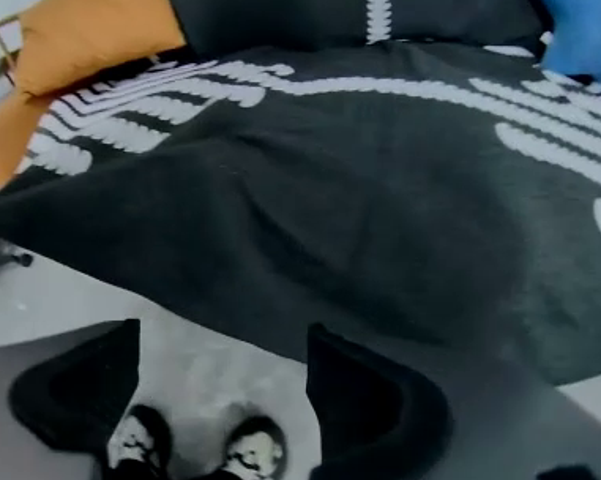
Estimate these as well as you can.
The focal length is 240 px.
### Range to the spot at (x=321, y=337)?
8.1cm

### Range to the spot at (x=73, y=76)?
32.6cm

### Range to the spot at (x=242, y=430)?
37.8cm

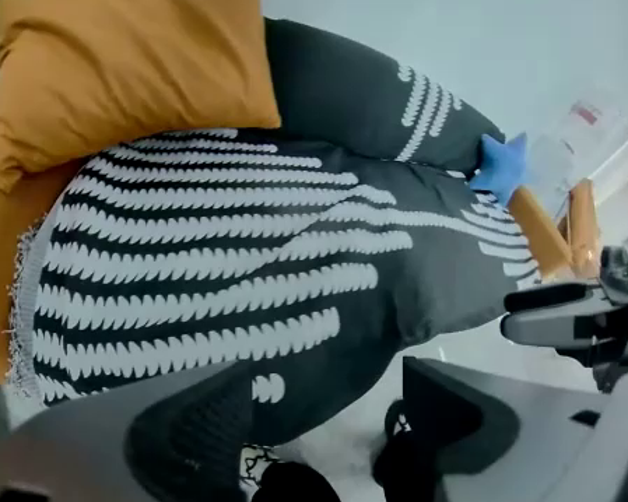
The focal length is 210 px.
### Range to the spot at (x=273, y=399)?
21.8cm

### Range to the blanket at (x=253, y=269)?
29.7cm

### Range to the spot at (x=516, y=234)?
64.8cm

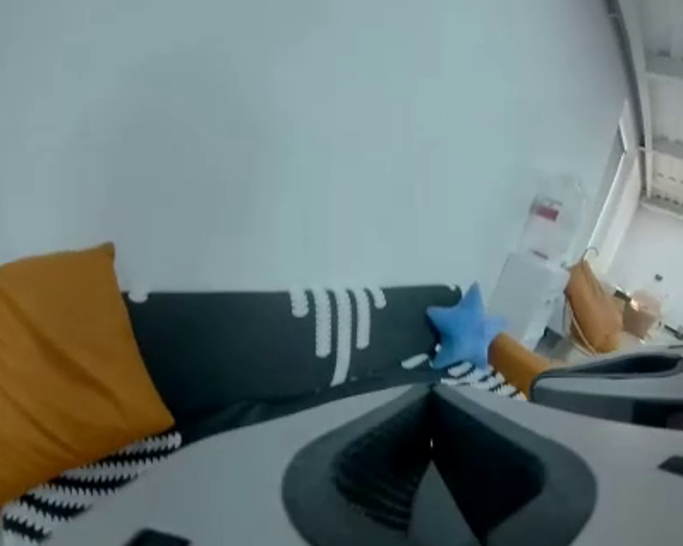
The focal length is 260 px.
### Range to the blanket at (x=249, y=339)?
66.5cm

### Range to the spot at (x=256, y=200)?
60.1cm

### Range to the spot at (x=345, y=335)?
78.6cm

